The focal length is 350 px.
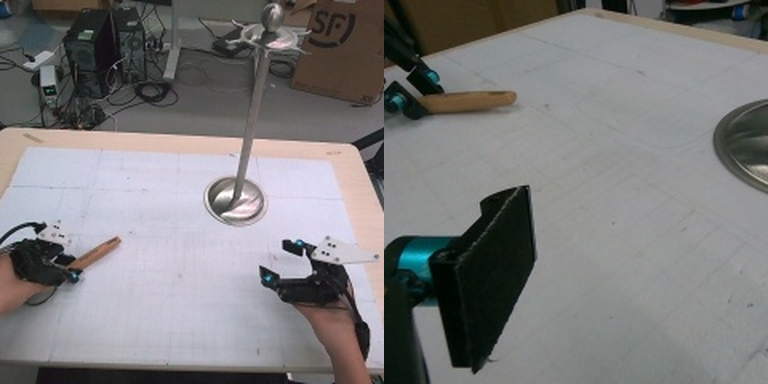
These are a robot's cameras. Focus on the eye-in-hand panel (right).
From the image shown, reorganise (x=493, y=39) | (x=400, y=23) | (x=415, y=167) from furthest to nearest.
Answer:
(x=400, y=23) > (x=493, y=39) > (x=415, y=167)

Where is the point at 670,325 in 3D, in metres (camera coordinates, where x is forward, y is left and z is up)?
(0.163, -0.046, -0.065)

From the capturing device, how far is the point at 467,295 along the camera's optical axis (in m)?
0.068

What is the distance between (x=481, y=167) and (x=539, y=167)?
52 millimetres

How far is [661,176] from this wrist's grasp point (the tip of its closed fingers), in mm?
145

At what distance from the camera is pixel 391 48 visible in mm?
396

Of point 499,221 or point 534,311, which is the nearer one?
point 499,221

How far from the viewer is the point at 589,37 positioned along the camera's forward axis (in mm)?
537

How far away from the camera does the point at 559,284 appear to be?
0.643 ft

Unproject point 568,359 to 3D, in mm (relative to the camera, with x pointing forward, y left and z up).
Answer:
(163, 3, -78)

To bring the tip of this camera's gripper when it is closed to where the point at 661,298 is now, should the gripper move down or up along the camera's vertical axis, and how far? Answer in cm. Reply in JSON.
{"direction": "down", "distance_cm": 4.9}

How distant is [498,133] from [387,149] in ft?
0.347

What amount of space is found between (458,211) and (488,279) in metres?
0.199

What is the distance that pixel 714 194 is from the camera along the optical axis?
225mm

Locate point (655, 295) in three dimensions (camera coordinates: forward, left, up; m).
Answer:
(0.178, -0.042, -0.054)

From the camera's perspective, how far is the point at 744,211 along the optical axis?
0.208 meters

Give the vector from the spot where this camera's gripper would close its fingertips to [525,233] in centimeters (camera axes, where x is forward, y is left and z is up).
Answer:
(-1.3, 3.9, -0.5)

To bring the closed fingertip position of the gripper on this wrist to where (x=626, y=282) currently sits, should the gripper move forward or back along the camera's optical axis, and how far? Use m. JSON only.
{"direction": "forward", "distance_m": 0.078}

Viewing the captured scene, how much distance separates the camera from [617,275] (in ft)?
0.630

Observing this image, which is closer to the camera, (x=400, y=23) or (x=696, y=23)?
(x=400, y=23)

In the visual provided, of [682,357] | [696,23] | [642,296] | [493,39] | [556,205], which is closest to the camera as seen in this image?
[682,357]

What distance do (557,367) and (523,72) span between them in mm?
384

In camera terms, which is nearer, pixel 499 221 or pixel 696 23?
pixel 499 221

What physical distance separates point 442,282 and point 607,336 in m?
0.121

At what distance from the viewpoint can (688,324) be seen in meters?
0.162

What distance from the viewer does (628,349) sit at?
0.524 feet

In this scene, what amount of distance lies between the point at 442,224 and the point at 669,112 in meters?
0.213
